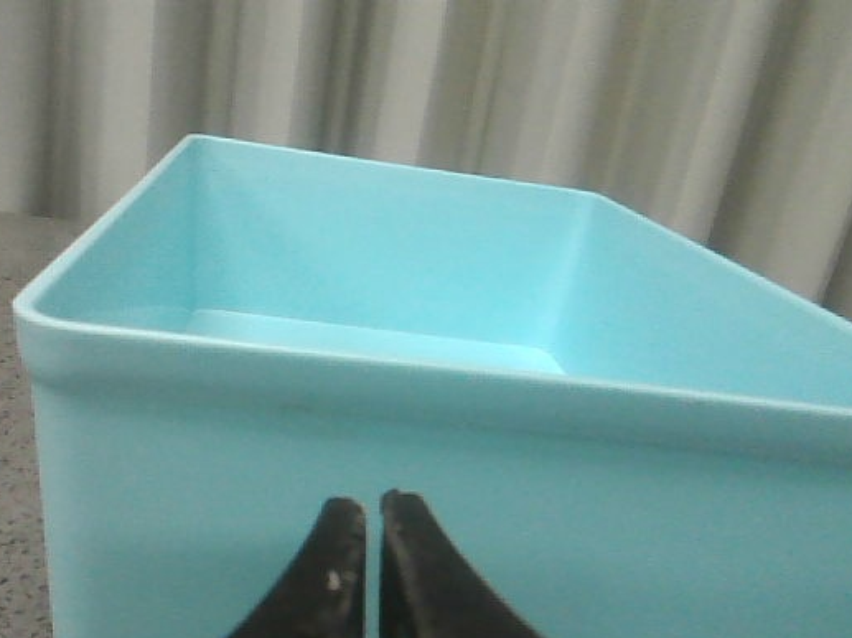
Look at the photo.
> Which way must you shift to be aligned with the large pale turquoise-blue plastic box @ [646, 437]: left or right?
Right.
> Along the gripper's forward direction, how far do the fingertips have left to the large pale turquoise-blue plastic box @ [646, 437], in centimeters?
6.3 cm.
